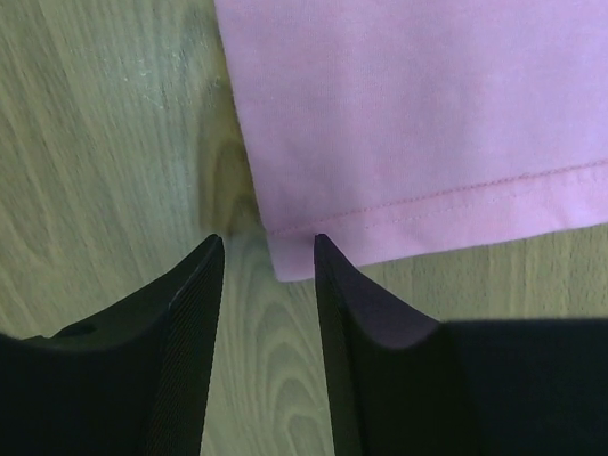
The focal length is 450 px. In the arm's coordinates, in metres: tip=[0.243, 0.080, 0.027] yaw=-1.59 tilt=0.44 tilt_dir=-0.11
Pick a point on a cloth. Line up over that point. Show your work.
Cloth: pixel (436, 65)
Spot straight below the gripper: (266, 229)
Offset right in the picture ~ 0.052 m
Offset up in the picture ~ 0.056 m
Picture right, in the arm's axes = (cos(yaw), sin(yaw)) = (cos(-1.59), sin(-1.59)) = (-0.019, -1.000)
Picture up, in the arm's axes = (-sin(yaw), cos(yaw)) = (1.000, -0.019)
Move = offset right * picture right + offset up * picture up = 0.052 * (-0.019, -1.000) + 0.056 * (1.000, -0.019) = (0.055, -0.053) m
New position = tip + move = (0.243, 0.080) + (0.055, -0.053) = (0.298, 0.027) m
Length of the move = sqrt(0.055**2 + (-0.053)**2) = 0.076 m
Lined up to begin with (within 0.02 m)? 0.076 >= 0.02, so no
